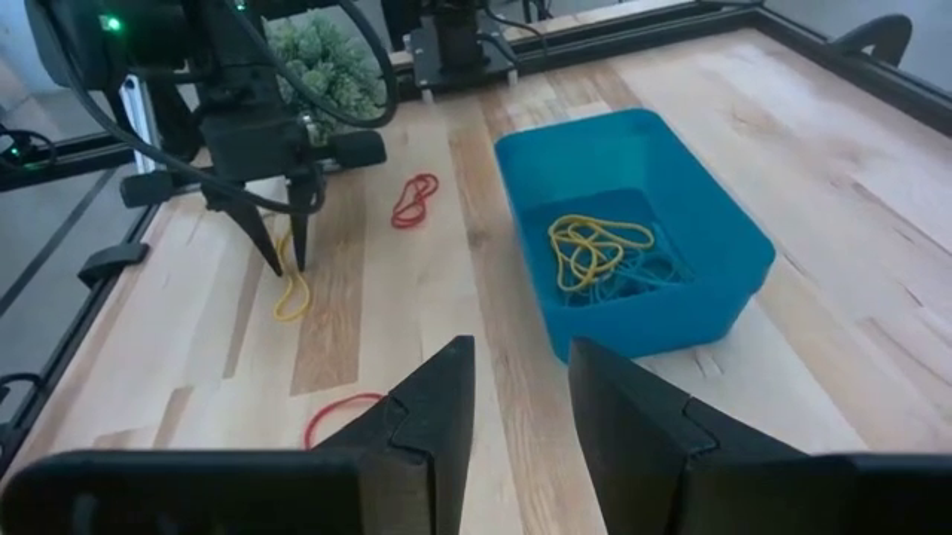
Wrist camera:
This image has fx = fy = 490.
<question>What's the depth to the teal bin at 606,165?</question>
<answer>40 cm.</answer>
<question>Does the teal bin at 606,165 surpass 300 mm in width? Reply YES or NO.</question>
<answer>NO.</answer>
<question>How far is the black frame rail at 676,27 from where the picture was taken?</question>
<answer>60 cm.</answer>
